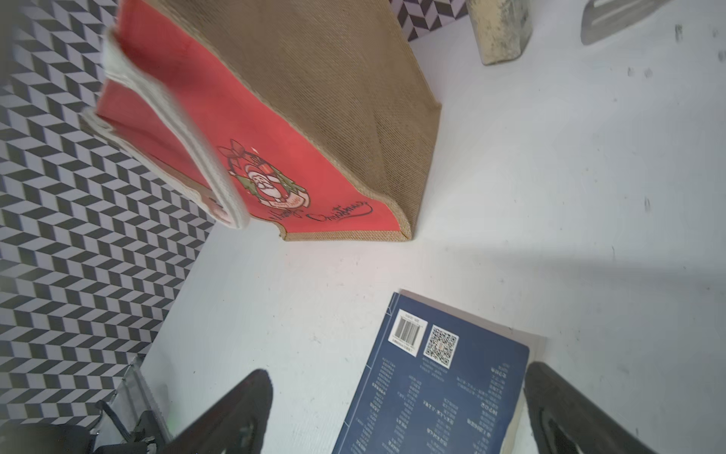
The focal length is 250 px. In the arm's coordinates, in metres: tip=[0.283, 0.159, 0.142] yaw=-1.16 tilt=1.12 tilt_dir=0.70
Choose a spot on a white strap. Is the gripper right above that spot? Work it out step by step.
White strap: pixel (122, 71)
Going straight down, the gripper lands at: (464, 394)
Gap right in the image ≈ -0.096 m
Gap up in the image ≈ 0.129 m
Image right, in the arm's axes = (cos(yaw), sin(yaw)) = (cos(-1.16), sin(-1.16)) = (0.399, -0.917)
Image up, in the arm's axes = (-sin(yaw), cos(yaw)) = (0.917, 0.399)
Move = gap right × image right + gap up × image up = -0.096 × (0.399, -0.917) + 0.129 × (0.917, 0.399) = (0.080, 0.140) m
Goal = tip + move = (0.283, 0.159) + (0.080, 0.140) = (0.363, 0.299) m
Distance to move = √(0.080² + 0.140²) = 0.161 m
Lined up (within 0.02 m)? 0.161 ≥ 0.02, so no
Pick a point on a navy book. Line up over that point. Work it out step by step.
Navy book: pixel (437, 399)
Going straight down, the gripper lands at: (464, 394)
Gap right in the image ≈ -0.022 m
Gap up in the image ≈ -0.003 m
Image right, in the arm's axes = (cos(yaw), sin(yaw)) = (cos(-1.16), sin(-1.16)) = (0.399, -0.917)
Image up, in the arm's axes = (-sin(yaw), cos(yaw)) = (0.917, 0.399)
Move = gap right × image right + gap up × image up = -0.022 × (0.399, -0.917) + (-0.003) × (0.917, 0.399) = (-0.012, 0.019) m
Goal = tip + move = (0.283, 0.159) + (-0.012, 0.019) = (0.271, 0.178) m
Distance to move = √((-0.012)² + 0.019²) = 0.022 m
Already lined up (within 0.02 m)? 0.022 ≥ 0.02, so no
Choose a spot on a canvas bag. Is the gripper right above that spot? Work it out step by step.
Canvas bag: pixel (273, 104)
Going straight down, the gripper lands at: (464, 394)
Gap right in the image ≈ -0.043 m
Gap up in the image ≈ 0.132 m
Image right, in the arm's axes = (cos(yaw), sin(yaw)) = (cos(-1.16), sin(-1.16)) = (0.399, -0.917)
Image up, in the arm's axes = (-sin(yaw), cos(yaw)) = (0.917, 0.399)
Move = gap right × image right + gap up × image up = -0.043 × (0.399, -0.917) + 0.132 × (0.917, 0.399) = (0.104, 0.092) m
Goal = tip + move = (0.283, 0.159) + (0.104, 0.092) = (0.387, 0.251) m
Distance to move = √(0.104² + 0.092²) = 0.139 m
Lined up (within 0.02 m)? 0.139 ≥ 0.02, so no
